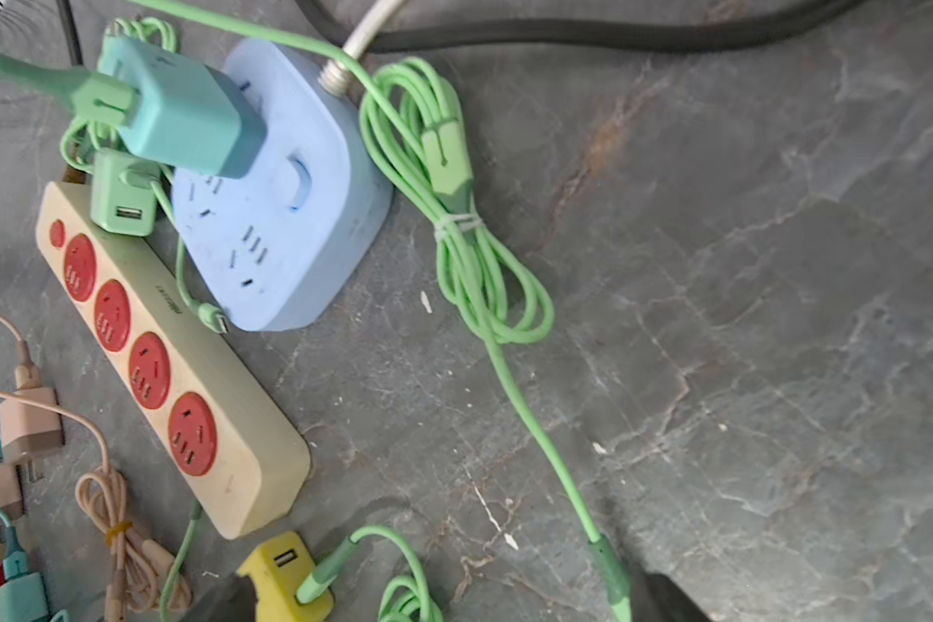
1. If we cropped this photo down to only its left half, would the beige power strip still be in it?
yes
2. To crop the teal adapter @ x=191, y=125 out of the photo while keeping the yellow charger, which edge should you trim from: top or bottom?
top
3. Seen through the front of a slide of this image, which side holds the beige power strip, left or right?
left
